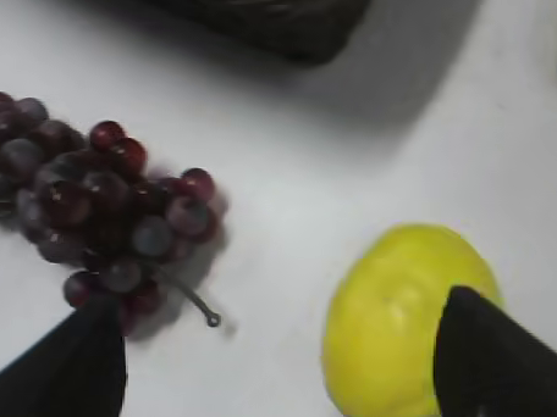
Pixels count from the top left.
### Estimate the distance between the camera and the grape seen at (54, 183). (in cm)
Approximately 23.4 centimeters.

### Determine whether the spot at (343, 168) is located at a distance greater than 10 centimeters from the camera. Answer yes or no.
Yes.

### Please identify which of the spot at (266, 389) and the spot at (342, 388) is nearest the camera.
The spot at (342, 388).

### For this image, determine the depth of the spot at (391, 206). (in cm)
Approximately 27.1 centimeters.

